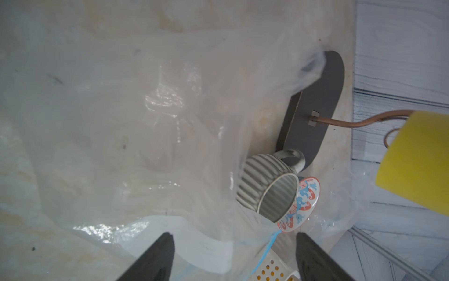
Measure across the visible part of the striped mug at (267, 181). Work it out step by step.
Actual span ≈ 9.2 cm
Edges: (241, 174), (297, 189)
Span in pixels = √((297 − 241)² + (189 − 174)²) = 58 px
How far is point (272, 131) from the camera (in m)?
0.280
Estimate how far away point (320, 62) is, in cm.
26.3
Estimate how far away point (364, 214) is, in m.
0.630
